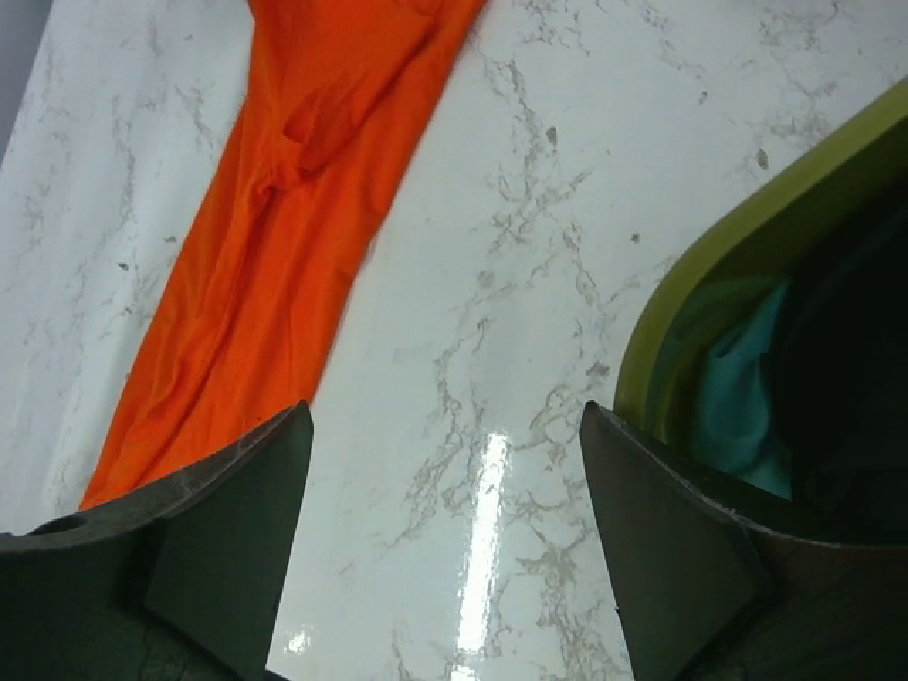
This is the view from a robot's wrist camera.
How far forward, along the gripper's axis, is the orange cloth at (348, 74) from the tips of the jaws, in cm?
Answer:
35.7 centimetres
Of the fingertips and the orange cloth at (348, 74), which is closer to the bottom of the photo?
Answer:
the fingertips
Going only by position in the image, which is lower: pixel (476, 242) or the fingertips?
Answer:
the fingertips
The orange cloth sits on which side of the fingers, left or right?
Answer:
left
